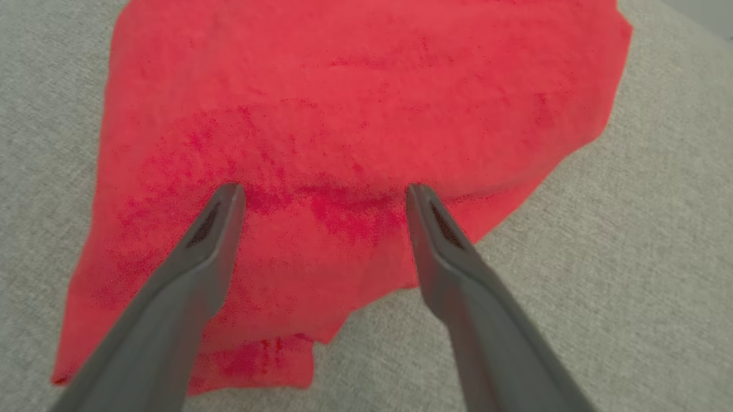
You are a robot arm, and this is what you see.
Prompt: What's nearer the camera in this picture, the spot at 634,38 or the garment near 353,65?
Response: The garment near 353,65.

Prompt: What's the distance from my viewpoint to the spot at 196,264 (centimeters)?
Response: 7.6cm.

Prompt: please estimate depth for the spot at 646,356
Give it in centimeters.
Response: 16.0cm.

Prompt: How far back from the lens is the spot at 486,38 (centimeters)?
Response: 12.3cm.

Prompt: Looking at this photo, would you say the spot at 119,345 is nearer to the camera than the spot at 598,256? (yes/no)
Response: Yes.

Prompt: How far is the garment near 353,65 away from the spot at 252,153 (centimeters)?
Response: 3.8cm.

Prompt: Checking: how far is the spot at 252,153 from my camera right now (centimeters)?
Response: 9.8cm.

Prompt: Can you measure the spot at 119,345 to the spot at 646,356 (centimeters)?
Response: 17.4cm.

